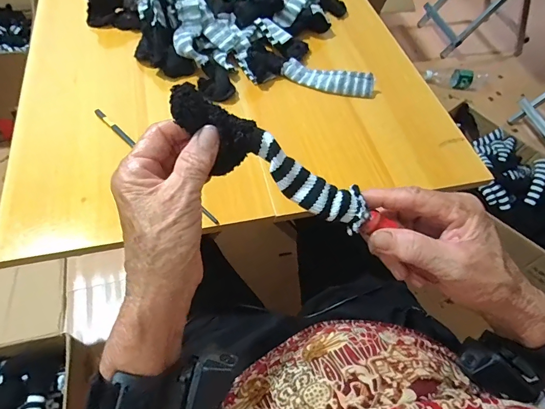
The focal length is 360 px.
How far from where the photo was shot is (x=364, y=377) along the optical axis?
0.919 feet

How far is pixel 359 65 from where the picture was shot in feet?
1.943

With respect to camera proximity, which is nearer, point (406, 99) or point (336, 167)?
point (336, 167)

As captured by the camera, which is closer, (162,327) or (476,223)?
(162,327)

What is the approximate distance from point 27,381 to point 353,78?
0.654m

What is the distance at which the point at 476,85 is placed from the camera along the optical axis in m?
1.370

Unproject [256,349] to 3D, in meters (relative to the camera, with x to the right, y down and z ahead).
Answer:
(-0.018, 0.164, 0.407)

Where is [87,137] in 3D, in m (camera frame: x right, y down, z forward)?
(-0.237, -0.085, 0.462)

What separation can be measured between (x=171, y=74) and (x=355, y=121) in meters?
0.276

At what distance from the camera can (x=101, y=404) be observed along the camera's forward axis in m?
0.225

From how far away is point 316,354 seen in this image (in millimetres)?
307

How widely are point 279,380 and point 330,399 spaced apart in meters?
0.047

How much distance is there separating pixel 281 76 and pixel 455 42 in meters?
1.279

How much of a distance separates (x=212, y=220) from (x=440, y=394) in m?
0.269

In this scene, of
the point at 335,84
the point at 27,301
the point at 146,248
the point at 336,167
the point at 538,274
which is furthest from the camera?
the point at 538,274

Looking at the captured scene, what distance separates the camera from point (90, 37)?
0.574 meters

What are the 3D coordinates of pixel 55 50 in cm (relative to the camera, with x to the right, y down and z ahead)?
(-32.7, -23.3, 54.6)

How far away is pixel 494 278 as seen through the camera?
25.2 centimetres

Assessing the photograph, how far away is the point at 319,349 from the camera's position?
0.312 metres

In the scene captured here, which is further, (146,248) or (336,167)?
(336,167)

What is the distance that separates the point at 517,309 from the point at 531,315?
0.012 metres

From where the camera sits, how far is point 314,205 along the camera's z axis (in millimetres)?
268

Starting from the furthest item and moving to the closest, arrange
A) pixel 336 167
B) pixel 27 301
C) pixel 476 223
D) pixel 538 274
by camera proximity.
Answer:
pixel 538 274 → pixel 27 301 → pixel 336 167 → pixel 476 223
